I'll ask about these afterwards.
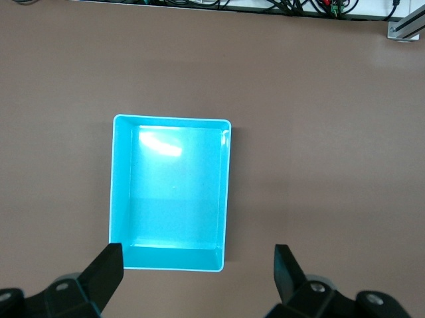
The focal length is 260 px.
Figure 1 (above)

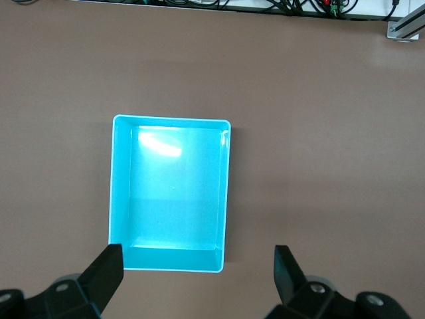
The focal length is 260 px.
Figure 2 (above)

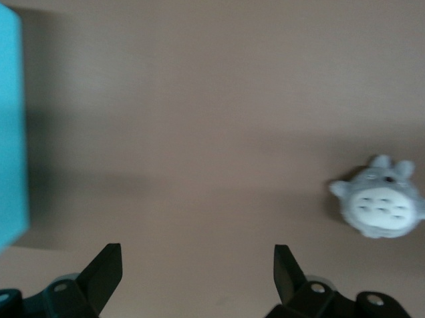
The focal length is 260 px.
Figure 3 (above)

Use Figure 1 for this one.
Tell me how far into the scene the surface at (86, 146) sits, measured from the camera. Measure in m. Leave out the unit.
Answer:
0.621
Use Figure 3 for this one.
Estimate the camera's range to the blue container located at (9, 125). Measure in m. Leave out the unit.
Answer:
0.324
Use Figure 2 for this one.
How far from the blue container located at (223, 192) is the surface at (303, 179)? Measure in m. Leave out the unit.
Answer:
0.215
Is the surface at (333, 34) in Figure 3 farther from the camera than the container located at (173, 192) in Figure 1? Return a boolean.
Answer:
False
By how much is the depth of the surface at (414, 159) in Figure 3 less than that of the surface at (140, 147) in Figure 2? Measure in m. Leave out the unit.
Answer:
0.251
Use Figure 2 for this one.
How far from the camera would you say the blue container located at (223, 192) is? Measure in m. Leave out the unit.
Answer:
0.578
